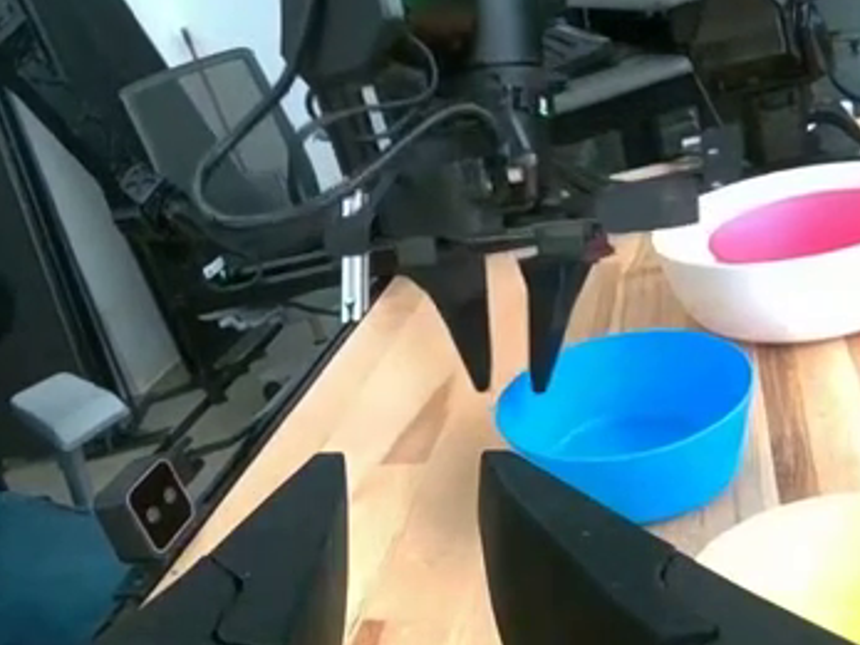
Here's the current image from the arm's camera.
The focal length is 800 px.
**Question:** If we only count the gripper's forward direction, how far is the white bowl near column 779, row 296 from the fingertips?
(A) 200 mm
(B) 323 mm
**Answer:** (B)

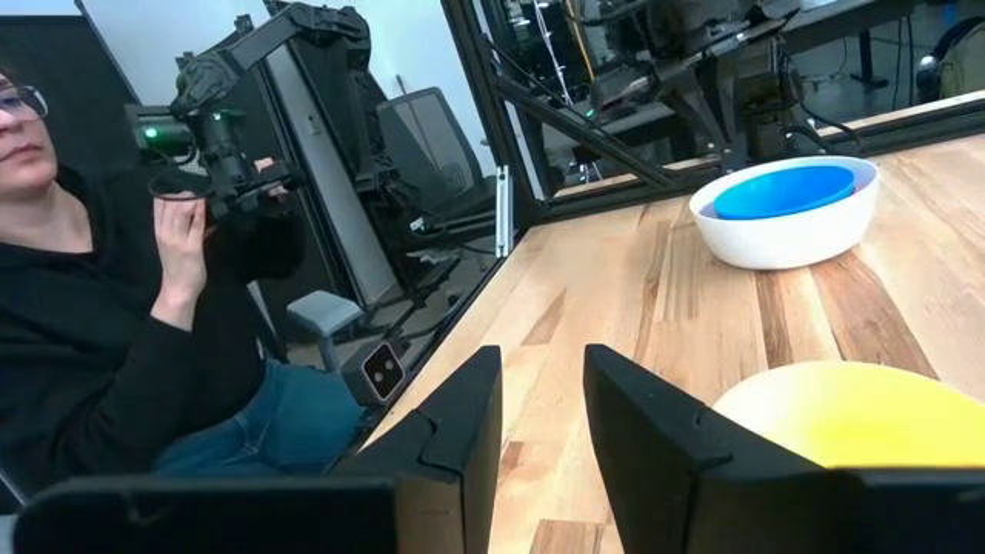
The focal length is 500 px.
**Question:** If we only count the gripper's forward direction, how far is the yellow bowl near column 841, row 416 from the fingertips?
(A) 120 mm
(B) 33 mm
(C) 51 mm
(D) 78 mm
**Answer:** (A)

